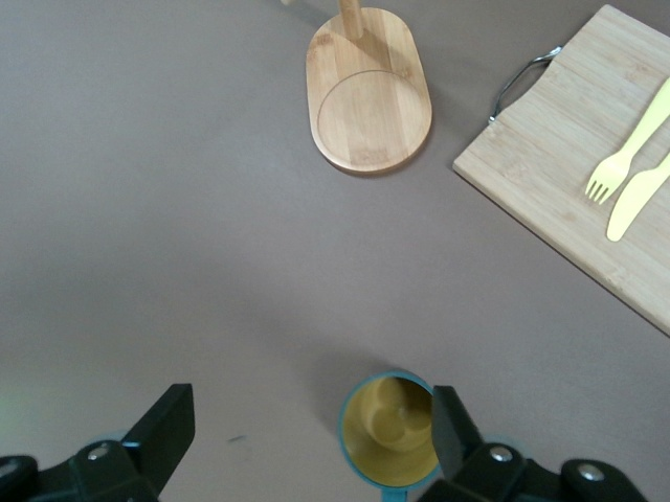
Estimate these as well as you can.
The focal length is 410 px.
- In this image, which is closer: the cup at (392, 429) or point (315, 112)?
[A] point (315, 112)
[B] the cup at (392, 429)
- [B]
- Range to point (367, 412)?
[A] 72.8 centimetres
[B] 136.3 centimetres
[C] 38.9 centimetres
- [C]
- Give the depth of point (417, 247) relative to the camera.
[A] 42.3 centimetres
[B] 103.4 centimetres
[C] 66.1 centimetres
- [A]
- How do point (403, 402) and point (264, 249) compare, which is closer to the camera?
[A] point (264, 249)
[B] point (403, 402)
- [B]
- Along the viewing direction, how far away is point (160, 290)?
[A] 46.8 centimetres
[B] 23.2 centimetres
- [A]
